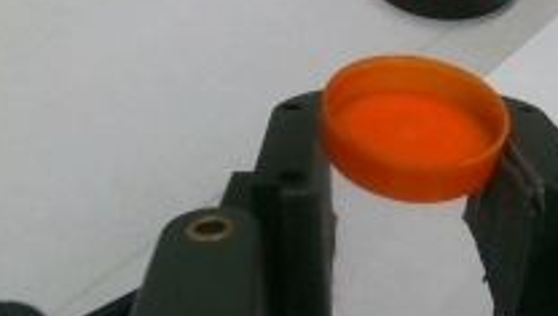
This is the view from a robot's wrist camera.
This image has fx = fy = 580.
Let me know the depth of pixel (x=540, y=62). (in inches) 9 inches
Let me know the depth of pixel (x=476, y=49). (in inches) 9 inches
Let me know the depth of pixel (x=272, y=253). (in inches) 3 inches
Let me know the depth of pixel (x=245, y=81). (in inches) 9 inches
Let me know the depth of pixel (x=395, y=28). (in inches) 10 inches
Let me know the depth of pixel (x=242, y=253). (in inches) 3 inches
